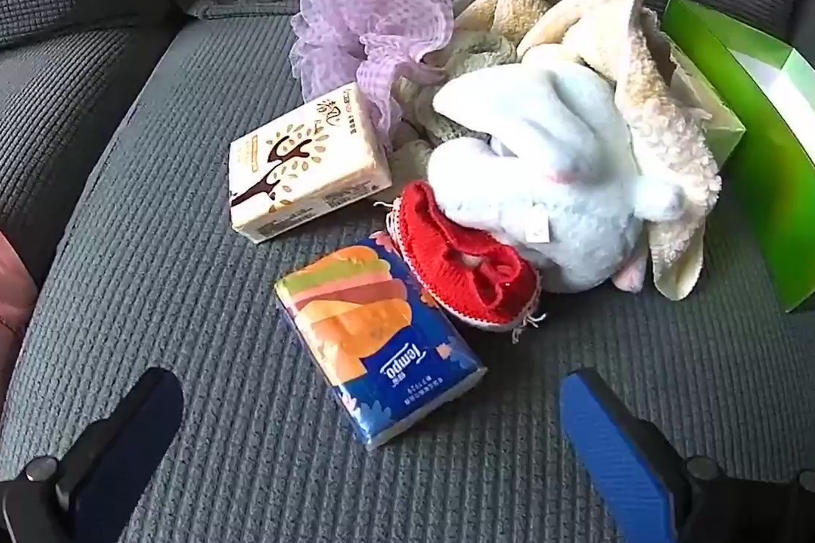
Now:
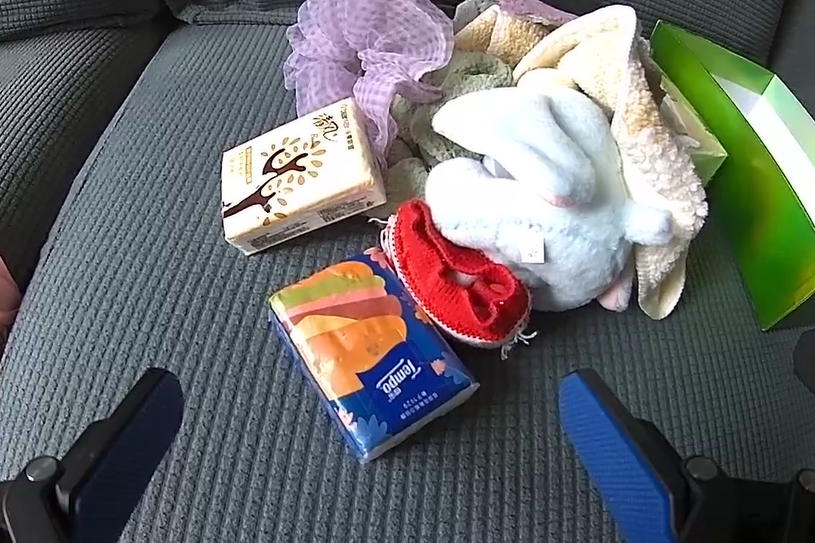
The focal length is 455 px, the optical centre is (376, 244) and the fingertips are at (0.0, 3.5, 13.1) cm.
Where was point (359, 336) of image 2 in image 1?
[364, 321]
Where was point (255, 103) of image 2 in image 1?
[265, 93]
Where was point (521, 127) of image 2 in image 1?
[524, 103]
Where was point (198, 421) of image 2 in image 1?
[206, 409]
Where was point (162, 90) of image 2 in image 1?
[173, 86]
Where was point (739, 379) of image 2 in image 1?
[761, 363]
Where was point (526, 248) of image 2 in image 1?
[531, 227]
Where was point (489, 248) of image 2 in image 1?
[494, 229]
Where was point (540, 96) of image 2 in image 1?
[543, 72]
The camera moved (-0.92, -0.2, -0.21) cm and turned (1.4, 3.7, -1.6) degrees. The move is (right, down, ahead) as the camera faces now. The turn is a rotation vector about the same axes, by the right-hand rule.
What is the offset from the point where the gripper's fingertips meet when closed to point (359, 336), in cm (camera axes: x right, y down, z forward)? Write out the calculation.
Match in image 1: (364, 321)
Lens distortion: small
Without the rotation = (364, 321) rotated by (-1.4, -3.7, 1.6) degrees = (332, 332)
Disparity in x = 332 − 359 = -27 px
Pixels from centre = 332 − 376 = -44 px
Depth = (focal length × move right − pixels from centre × move ahead) ÷ disparity = (455 × (-0.92) − (-44) × (-0.21)) ÷ (-27) = (-418.6 − 9.24) ÷ (-27) = -427.84 ÷ (-27) = 15.8 cm
Right of the camera = (x − centre x) × depth ÷ focal length = (359 − 376) × 15.8 ÷ 455 = -0.6 cm
Down from the camera = (y − centre y) × depth ÷ focal length = (336 − 244) × 15.8 ÷ 455 = 3.2 cm
From the fingertips = (right, down, depth) − fingertips = (-0.6, 3.2, 15.8) − (0.0, 3.5, 13.1) = (-0.6, -0.3, 2.7) cm
Would the fingertips close on that exact spot? no
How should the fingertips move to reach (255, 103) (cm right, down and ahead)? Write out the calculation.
Match in image 1: (265, 93)
Lens distortion: small
Without the rotation = (265, 93) rotated by (-1.4, -3.7, 1.6) degrees = (239, 99)
Disparity in x = 239 − 255 = -16 px
Pixels from centre = 239 − 376 = -137 px
Depth = (focal length × move right − pixels from centre × move ahead) ÷ disparity = (455 × (-0.92) − (-137) × (-0.21)) ÷ (-16) = (-418.6 − 28.77) ÷ (-16) = -447.37 ÷ (-16) = 28.0 cm
Right of the camera ≈ -7.9 cm
Down from the camera ≈ -9.2 cm
From the fingertips = (right, down, depth) − fingertips = (-7.9, -9.2, 28.0) − (0.0, 3.5, 13.1) = (-7.9, -12.7, 14.9) cm
Would the fingertips close on that exact spot? no
